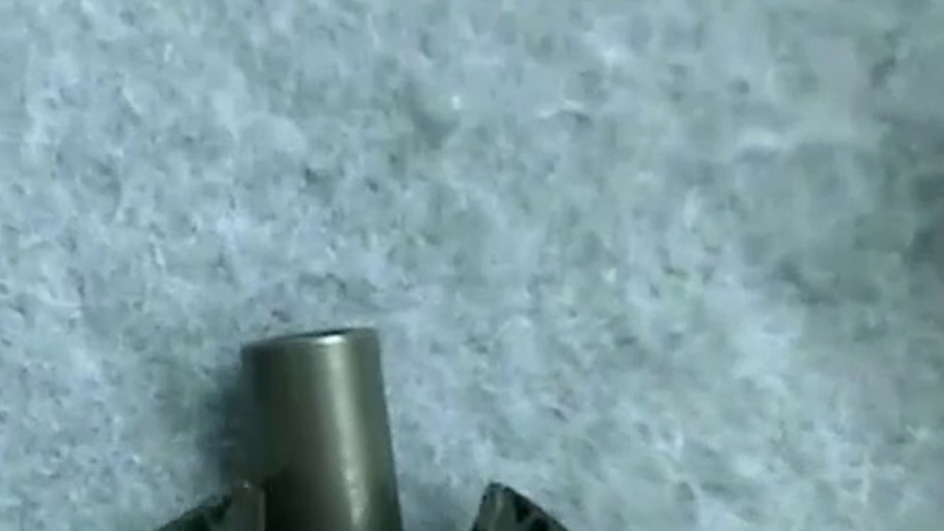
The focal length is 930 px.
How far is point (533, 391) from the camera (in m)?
0.129
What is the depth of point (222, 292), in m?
0.131
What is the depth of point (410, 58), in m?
0.128
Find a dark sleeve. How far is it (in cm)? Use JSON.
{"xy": [325, 451], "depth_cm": 11.1}
